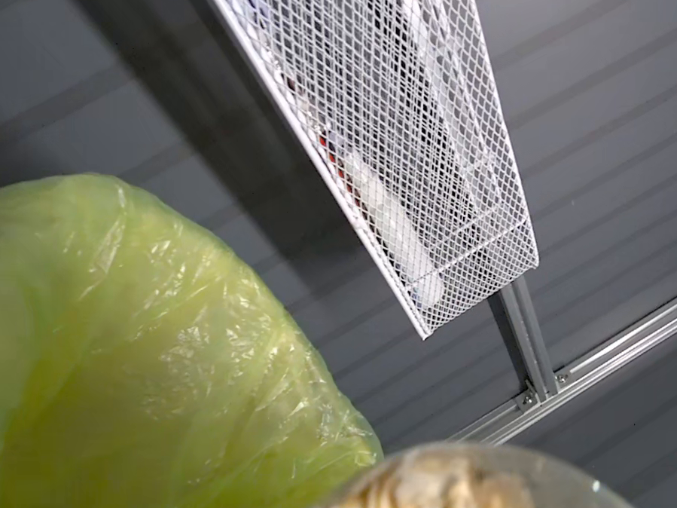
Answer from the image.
What's the range from the camera to the spot at pixel 401,252?
~15.1 inches
Guess how far the spot at pixel 269,126 is from the lens.
~16.0 inches
how far away is the spot at pixel 392,146 from the camera in this shot
~14.7 inches
Does the spot at pixel 239,75 sit beyond the 6.5 inches mark from the camera? True or false?
True
Judge whether the spot at pixel 535,164 lies more than 7.5 inches away from the camera. True or false?
True
Taking the spot at pixel 66,226 as the closer one, how much farther is the spot at pixel 481,306?
~15.1 inches
